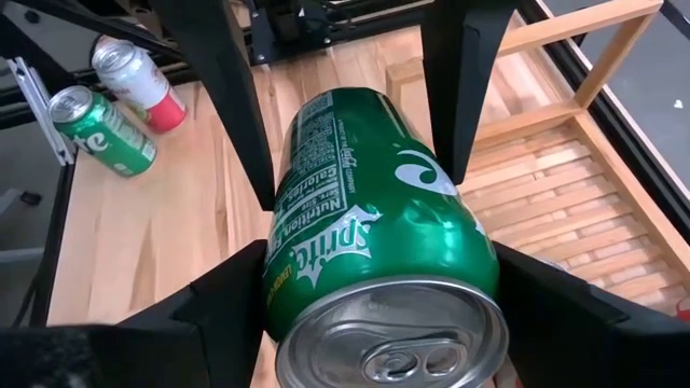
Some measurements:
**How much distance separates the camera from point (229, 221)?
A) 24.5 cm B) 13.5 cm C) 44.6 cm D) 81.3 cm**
C) 44.6 cm

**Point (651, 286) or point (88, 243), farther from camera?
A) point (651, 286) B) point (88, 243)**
B) point (88, 243)

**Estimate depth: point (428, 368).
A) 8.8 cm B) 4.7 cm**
A) 8.8 cm

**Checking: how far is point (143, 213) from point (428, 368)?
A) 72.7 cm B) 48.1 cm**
B) 48.1 cm

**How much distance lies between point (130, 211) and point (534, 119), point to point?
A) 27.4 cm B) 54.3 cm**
B) 54.3 cm

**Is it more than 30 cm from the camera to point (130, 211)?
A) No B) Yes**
B) Yes

